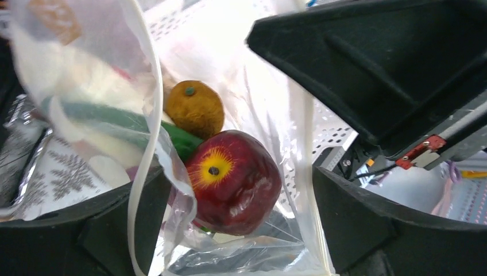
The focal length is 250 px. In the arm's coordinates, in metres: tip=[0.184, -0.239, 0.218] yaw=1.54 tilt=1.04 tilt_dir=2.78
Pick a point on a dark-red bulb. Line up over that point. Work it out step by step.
Dark-red bulb: pixel (232, 181)
Spot straight below the gripper: (229, 170)
Error right in the picture ≈ 0.002 m
Error up in the picture ≈ -0.007 m
Picture right, in the arm's axes = (cos(yaw), sin(yaw)) = (cos(1.54), sin(1.54)) = (0.031, 1.000)
Picture up, in the arm's axes = (-sin(yaw), cos(yaw)) = (-1.000, 0.031)
Move = error right × picture right + error up × picture up = 0.002 × (0.031, 1.000) + (-0.007) × (-1.000, 0.031) = (0.007, 0.002) m
Target = tip + move = (0.184, -0.239) + (0.007, 0.002) = (0.191, -0.237) m
Length of the move = √(0.007² + 0.002²) = 0.007 m
Lined up to begin with (within 0.02 m)? 0.007 < 0.02, so yes
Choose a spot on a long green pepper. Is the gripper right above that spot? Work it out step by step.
Long green pepper: pixel (179, 140)
Spot straight below the gripper: (229, 170)
Error right in the picture ≈ -0.024 m
Error up in the picture ≈ 0.022 m
Picture right, in the arm's axes = (cos(yaw), sin(yaw)) = (cos(1.54), sin(1.54)) = (0.031, 1.000)
Picture up, in the arm's axes = (-sin(yaw), cos(yaw)) = (-1.000, 0.031)
Move = error right × picture right + error up × picture up = -0.024 × (0.031, 1.000) + 0.022 × (-1.000, 0.031) = (-0.023, -0.023) m
Target = tip + move = (0.184, -0.239) + (-0.023, -0.023) = (0.161, -0.262) m
Length of the move = √((-0.023)² + (-0.023)²) = 0.033 m
Lined up (within 0.02 m)? 0.033 ≥ 0.02, so no
